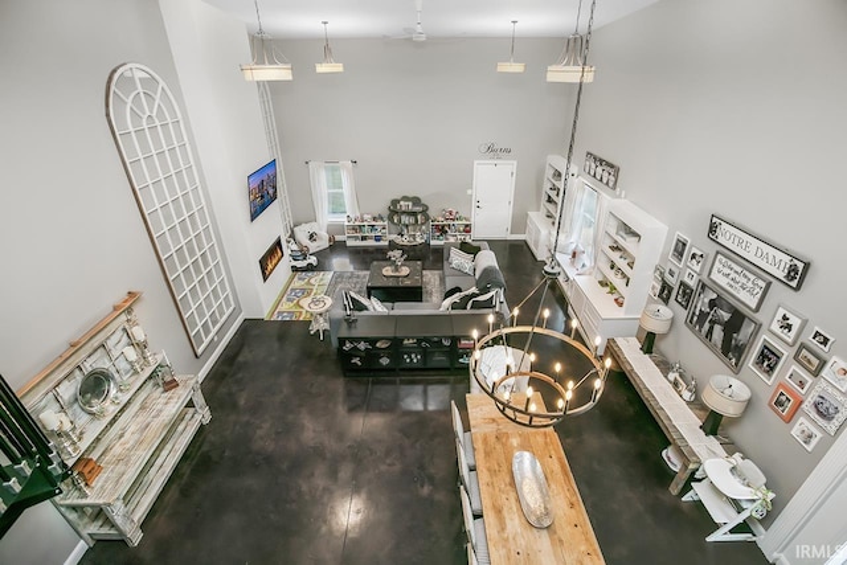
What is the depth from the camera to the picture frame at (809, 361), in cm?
336.2
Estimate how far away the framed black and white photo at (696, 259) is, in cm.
471.3
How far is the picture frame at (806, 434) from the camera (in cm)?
341.6
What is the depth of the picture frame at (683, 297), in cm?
496.1
